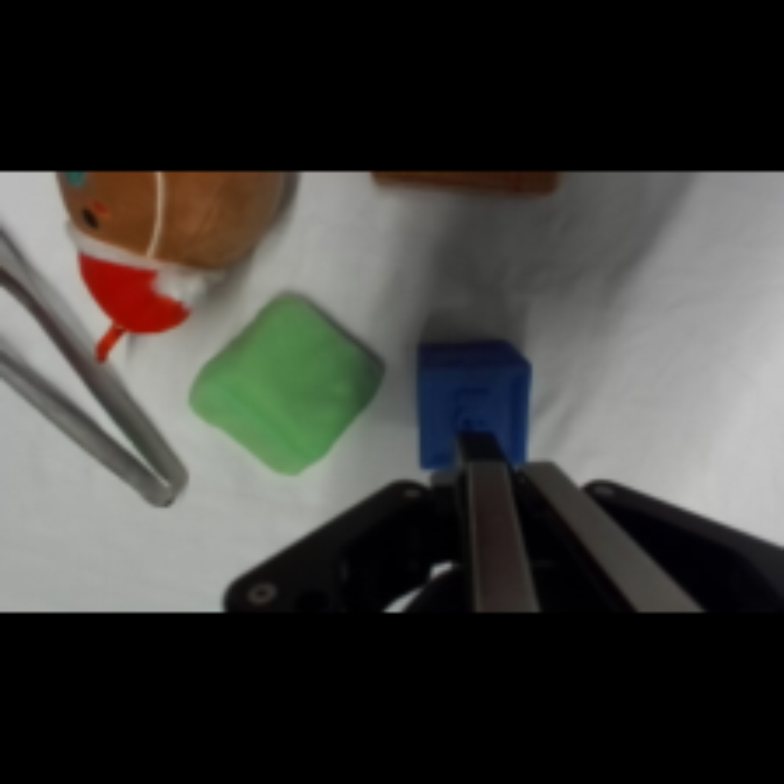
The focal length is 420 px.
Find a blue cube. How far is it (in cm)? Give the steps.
Location: (474, 400)
Edge pixels: (418, 406), (526, 406)
Apparent size = 526 - 418 = 108 px
Actual size ≈ 5.5 cm
Distance from the camera = focal length × actual size / apparent size = 420 × 5.5 / 108 = 21.4 cm
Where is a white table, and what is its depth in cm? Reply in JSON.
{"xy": [701, 351], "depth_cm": 25.3}
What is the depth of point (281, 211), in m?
0.235
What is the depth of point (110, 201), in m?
0.170
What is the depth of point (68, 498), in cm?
30.2
